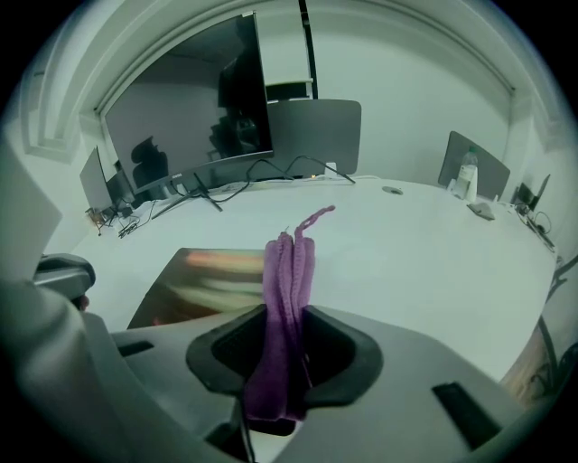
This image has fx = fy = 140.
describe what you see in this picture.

a fisheye view shows a gripper with a purple cloth above a white table, with a large dark monitor, tangled cables, chairs and a plastic bottle further back.

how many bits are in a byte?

eight bits

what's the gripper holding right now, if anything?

it's holding a folded purple cloth between its dark fingers.

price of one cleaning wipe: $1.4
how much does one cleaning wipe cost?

$1.4

Which one is deeper in the image, the spot at pixel column 257, row 222 or the spot at pixel column 284, row 292?

the spot at pixel column 257, row 222

Estimate the camera's range to the spot at pixel column 245, row 128. Report lengths in cm.

25 centimeters

Is it the case that the spot at pixel column 203, row 281 lies farther from the camera than the spot at pixel column 397, row 297? (Y/N)

Y

Is the cloth at pixel column 290, row 297 nearer the camera than the spot at pixel column 366, row 179, or is it the reverse?

the cloth at pixel column 290, row 297

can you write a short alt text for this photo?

a wrist camera view of a robot gripper over a white desk with a monitor and cables in an office.

